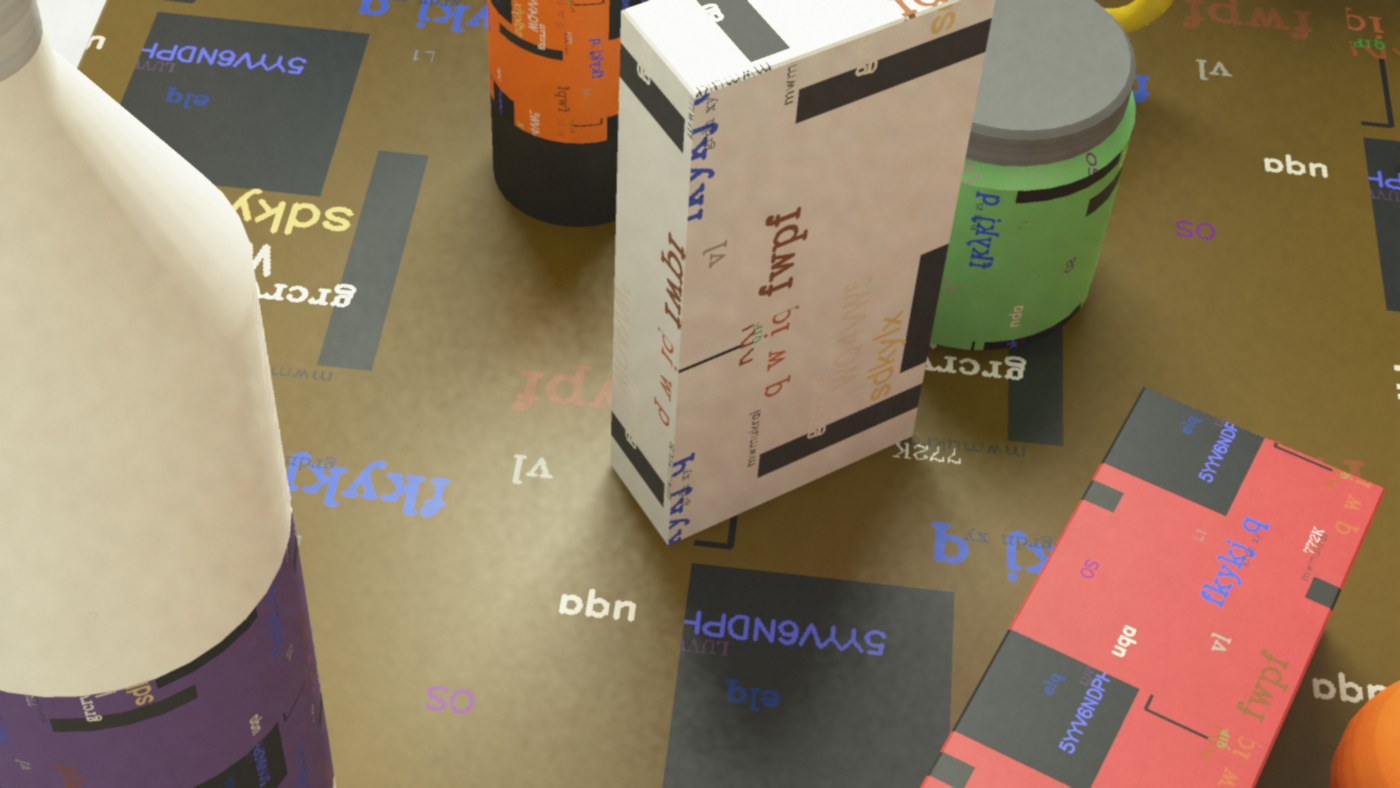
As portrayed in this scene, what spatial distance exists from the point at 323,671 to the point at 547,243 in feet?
0.61

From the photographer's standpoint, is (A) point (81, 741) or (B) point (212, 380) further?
(A) point (81, 741)

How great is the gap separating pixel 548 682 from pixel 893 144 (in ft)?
0.61

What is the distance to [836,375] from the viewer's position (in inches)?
25.97

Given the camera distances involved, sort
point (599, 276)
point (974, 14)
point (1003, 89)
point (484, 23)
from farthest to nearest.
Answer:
point (484, 23), point (599, 276), point (1003, 89), point (974, 14)

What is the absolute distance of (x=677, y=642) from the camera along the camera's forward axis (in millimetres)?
655

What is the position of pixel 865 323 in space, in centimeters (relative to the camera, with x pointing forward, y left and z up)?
(64.8, -4.9, 2.1)

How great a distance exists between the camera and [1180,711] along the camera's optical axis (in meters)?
0.57

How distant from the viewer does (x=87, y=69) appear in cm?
80.5

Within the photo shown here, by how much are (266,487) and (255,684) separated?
55 millimetres

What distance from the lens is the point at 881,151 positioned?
1.943 feet

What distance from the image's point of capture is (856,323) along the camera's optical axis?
64.5 centimetres

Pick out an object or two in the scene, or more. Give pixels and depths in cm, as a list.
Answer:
- box [779,238]: 59.5 cm

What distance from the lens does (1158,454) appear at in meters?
0.62

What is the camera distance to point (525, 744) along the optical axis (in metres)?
0.63

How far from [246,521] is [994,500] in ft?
1.01

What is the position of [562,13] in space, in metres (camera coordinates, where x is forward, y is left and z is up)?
(0.692, 0.043, 0.120)
